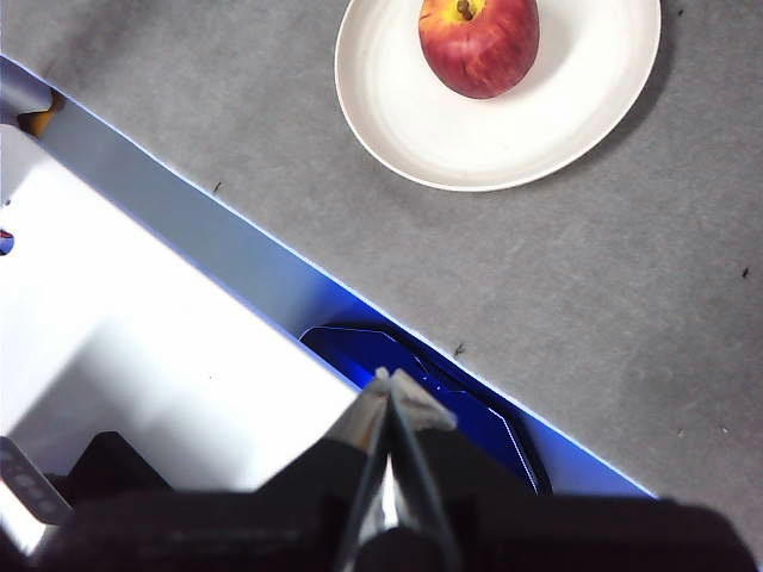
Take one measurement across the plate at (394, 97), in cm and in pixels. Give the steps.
True span ≈ 18.7 cm
Edge pixels: (339, 95), (637, 95)
Span in pixels = 637 − 339 = 298 px
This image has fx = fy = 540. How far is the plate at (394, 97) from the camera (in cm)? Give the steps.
Distance = focal length × true span ÷ span in pixels = 540 × 18.7 ÷ 298 = 33.9 cm
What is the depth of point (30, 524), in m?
0.304
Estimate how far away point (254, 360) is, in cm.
37.1
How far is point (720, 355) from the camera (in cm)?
29.2
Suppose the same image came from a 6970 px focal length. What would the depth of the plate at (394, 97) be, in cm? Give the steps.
Distance = focal length × true span ÷ span in pixels = 6970 × 18.7 ÷ 298 = 437.4 cm
